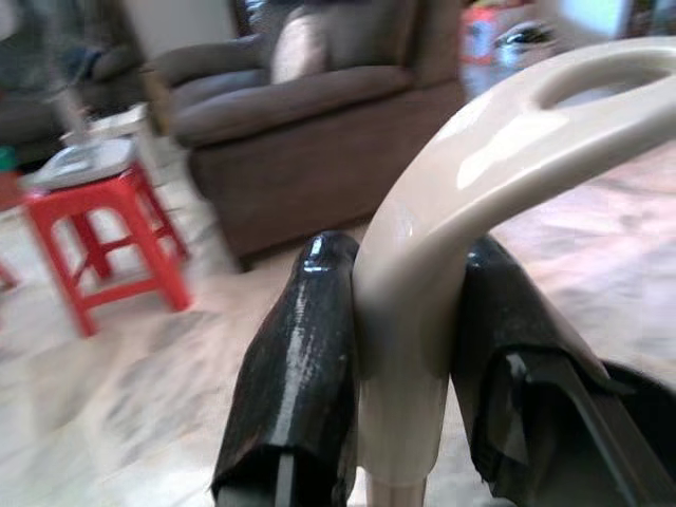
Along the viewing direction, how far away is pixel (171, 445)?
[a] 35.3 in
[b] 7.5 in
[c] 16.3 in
a
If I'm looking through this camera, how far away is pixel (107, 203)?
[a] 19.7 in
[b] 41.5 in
b
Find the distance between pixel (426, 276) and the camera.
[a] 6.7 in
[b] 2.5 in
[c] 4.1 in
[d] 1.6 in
b
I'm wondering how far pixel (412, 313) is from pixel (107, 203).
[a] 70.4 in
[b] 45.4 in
b
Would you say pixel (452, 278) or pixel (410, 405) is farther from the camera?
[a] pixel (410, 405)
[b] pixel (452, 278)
a
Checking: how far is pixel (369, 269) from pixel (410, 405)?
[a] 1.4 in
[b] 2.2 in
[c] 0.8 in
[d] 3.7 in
a
